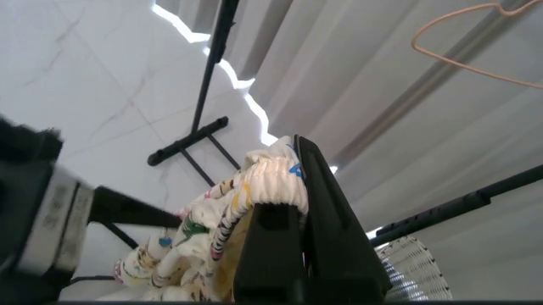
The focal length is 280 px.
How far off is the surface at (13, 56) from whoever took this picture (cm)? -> 107.9
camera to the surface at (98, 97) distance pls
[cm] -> 113.4
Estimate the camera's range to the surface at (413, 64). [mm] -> 824
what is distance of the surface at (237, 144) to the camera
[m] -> 1.266
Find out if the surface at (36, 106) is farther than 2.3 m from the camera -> No.
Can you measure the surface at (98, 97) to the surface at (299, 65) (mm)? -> 839
